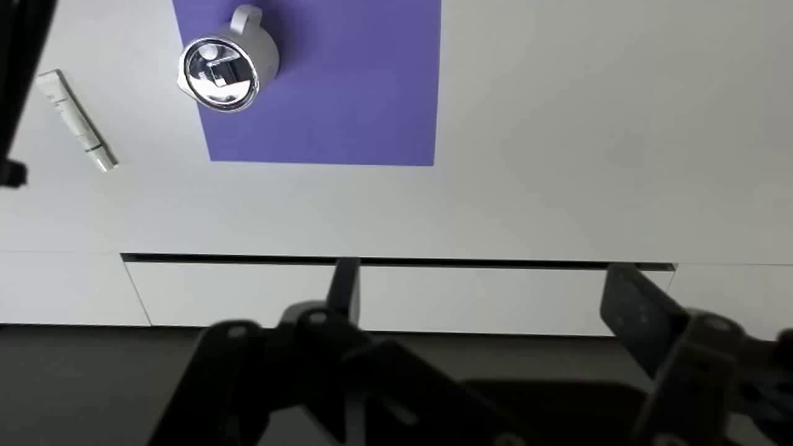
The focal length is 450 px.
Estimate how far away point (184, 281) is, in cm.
80.8
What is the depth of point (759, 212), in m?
0.692
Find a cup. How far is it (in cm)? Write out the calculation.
Location: (266, 56)
Endpoints: (189, 96), (271, 36)
Size in the image = sqrt((271 - 189)^2 + (96 - 36)^2) = 102 px
Physical size ≈ 12.0 cm
Distance = focal length * physical size / size in the image = 450 * 12.0 / 102 = 52.9 cm
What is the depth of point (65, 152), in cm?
67.2
